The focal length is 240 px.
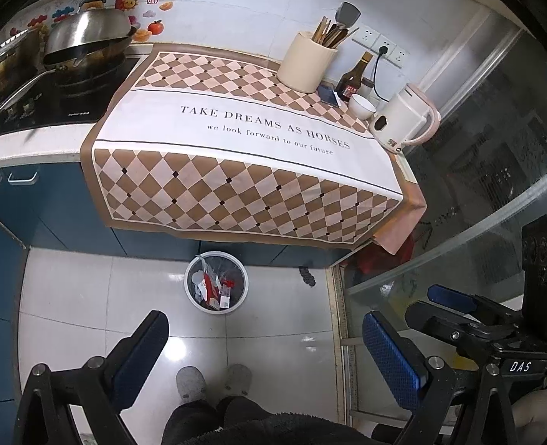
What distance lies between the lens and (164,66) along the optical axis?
2.044 feet

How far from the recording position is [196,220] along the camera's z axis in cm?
63.9

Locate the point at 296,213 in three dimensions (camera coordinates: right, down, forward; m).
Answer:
(0.065, -0.026, 0.678)

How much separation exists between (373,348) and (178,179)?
0.514 m

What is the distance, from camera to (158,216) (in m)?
0.603

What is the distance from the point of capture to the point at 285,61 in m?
0.713

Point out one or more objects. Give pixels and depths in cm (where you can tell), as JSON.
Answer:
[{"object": "sauce bottle", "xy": [354, 78], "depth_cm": 78.6}, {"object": "glass door", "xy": [493, 174]}, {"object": "phone", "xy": [328, 94], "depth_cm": 83.4}, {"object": "round white trash bin", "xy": [191, 294], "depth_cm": 84.0}, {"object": "checked cloth", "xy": [247, 167], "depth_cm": 51.4}, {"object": "white kettle", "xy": [404, 118], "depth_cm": 66.4}]

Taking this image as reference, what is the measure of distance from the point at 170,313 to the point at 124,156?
0.814 metres

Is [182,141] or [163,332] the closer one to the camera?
[163,332]

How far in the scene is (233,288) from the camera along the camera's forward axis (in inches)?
39.44

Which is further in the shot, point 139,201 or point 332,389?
point 332,389

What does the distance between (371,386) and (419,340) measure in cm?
45.1

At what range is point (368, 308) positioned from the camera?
1114 mm

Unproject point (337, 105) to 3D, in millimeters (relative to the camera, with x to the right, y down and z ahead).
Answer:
(249, -457, 814)

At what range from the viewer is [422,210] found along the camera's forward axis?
718 millimetres

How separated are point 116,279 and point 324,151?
1.071 metres

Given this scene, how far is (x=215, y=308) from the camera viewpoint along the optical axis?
2.661ft

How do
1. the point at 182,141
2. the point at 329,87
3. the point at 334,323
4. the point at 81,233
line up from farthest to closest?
the point at 334,323 → the point at 329,87 → the point at 81,233 → the point at 182,141
